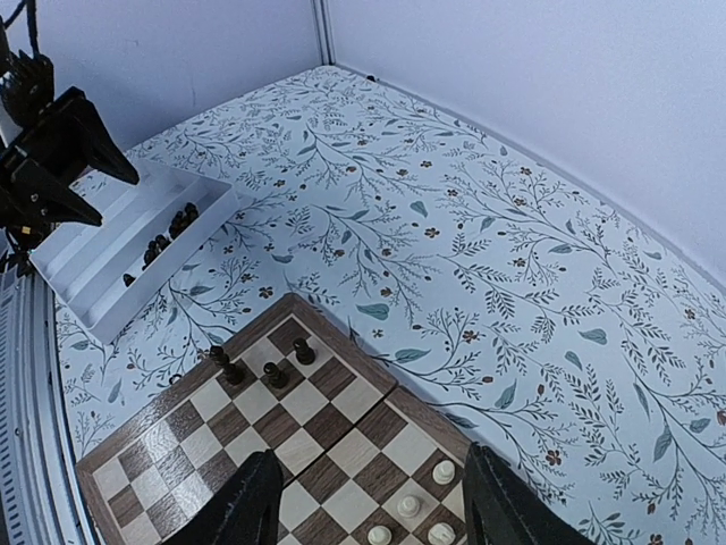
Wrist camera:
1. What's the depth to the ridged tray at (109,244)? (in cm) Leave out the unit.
49.1
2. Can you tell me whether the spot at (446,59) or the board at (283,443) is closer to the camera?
board at (283,443)
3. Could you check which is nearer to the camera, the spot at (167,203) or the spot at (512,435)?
spot at (512,435)
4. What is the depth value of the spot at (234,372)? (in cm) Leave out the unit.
30.6
